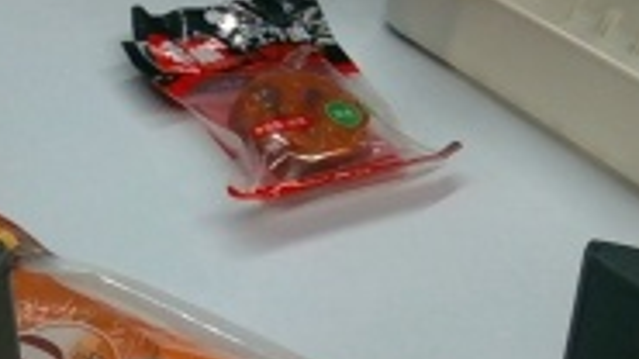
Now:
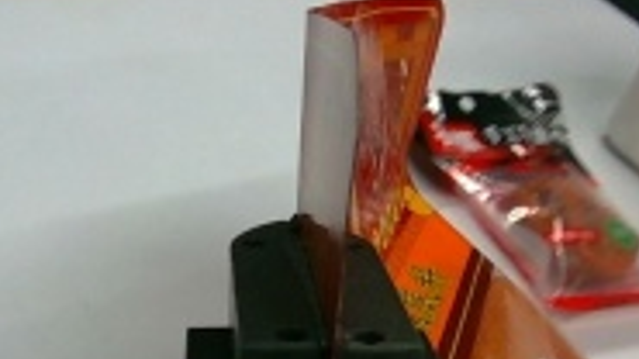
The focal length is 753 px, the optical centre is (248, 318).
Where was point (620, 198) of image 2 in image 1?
[384, 79]
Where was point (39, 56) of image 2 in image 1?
out of view
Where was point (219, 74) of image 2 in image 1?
out of view
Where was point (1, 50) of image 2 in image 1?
out of view
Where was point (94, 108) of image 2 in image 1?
out of view
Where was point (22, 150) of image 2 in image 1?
out of view
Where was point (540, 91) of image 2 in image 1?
out of view
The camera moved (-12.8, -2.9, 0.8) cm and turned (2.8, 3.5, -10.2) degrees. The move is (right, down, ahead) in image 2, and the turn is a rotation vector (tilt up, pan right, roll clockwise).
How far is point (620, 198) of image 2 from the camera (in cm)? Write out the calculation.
In image 1: (384, 79)
Lens distortion: small
With the camera's turn undone = (384, 79) rotated by (-2.8, -3.5, 10.2) degrees = (372, 144)
Parallax in x = 372 - 620 = -248 px
Pixels from centre = 372 - 248 = 124 px
Depth = (focal length × move right - pixels from centre × move ahead) / parallax = (753 × (-12.8) - 124 × 0.8) / (-248) = (-9638.4 - 99.2) / (-248) = -9737.6 / (-248) = 39.3 cm
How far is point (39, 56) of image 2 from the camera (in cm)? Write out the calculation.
In image 1: out of view, so can't triangulate
Depth ≈ 31.9 cm
